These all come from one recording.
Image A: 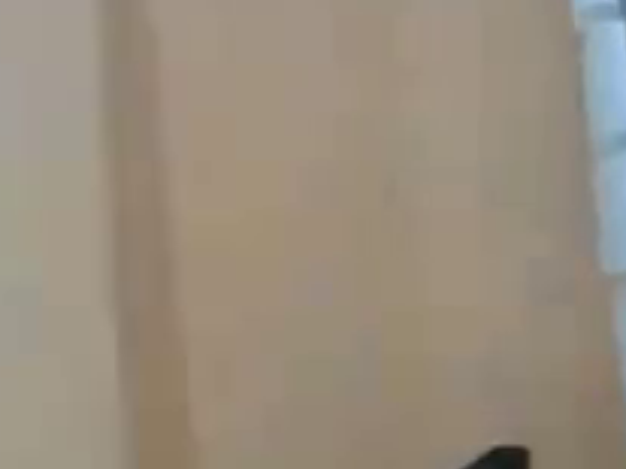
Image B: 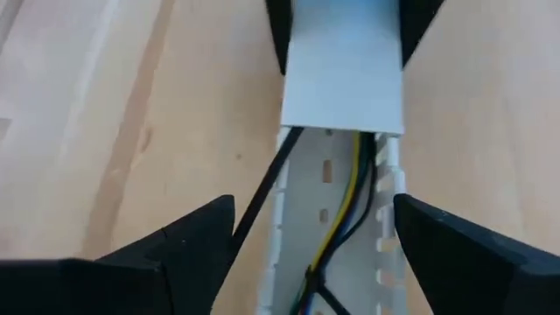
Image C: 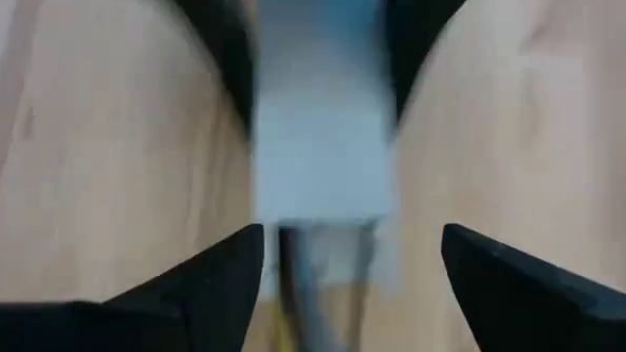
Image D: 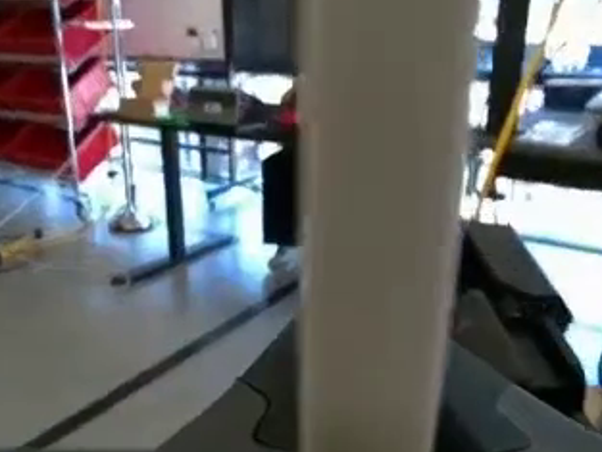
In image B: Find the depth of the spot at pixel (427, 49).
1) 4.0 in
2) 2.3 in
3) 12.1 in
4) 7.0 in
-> 4
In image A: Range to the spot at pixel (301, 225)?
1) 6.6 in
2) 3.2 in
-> 1
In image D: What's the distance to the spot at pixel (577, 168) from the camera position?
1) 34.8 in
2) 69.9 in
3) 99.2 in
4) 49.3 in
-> 1
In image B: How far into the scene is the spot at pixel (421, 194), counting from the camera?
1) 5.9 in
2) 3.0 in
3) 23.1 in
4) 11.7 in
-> 1
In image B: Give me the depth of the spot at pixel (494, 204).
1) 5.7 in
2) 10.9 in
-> 1
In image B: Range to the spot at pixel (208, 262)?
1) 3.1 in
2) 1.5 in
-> 1
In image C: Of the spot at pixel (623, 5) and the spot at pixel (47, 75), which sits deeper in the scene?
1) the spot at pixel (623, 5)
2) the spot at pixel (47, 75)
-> 1
